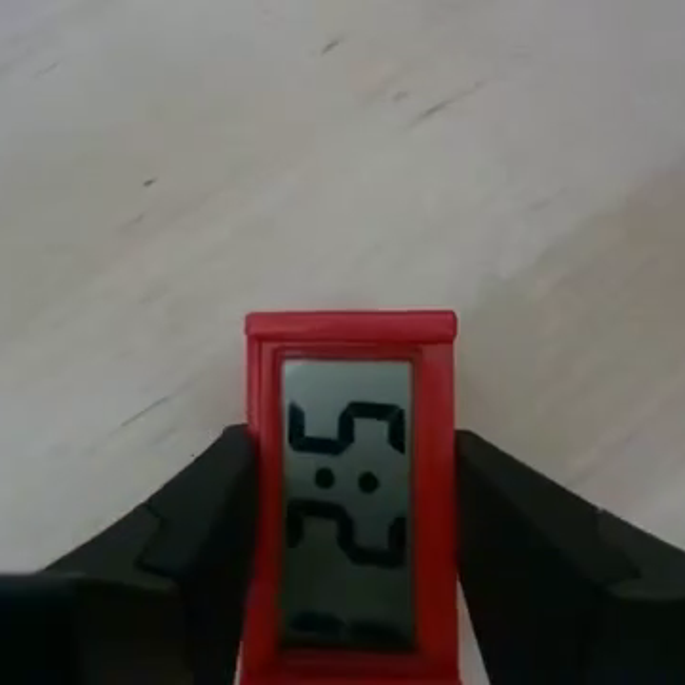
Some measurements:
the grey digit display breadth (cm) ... 2
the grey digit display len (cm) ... 4
